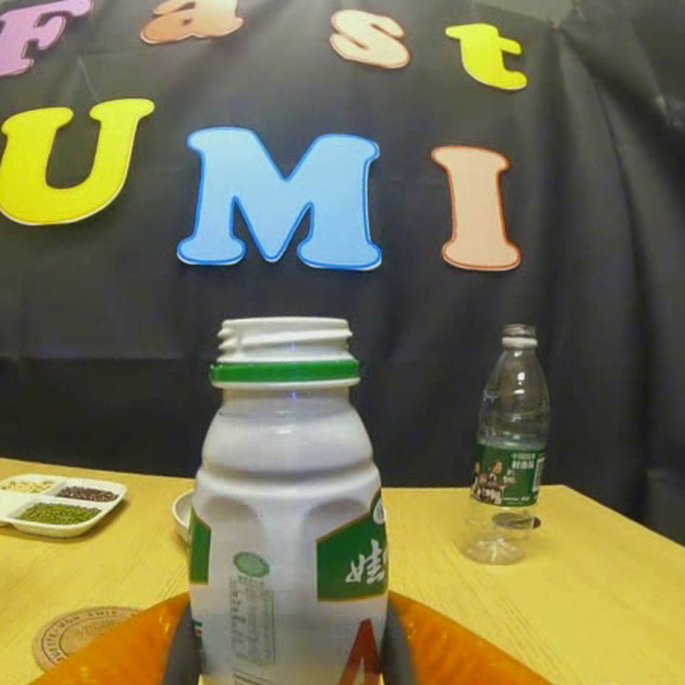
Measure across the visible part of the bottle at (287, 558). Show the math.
Real span ≈ 4.6 cm
Endpoints: (189, 558), (386, 558)
Span in the image = 386 - 189 = 197 px
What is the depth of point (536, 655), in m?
0.23
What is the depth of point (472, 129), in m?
0.68
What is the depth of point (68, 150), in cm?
66.9
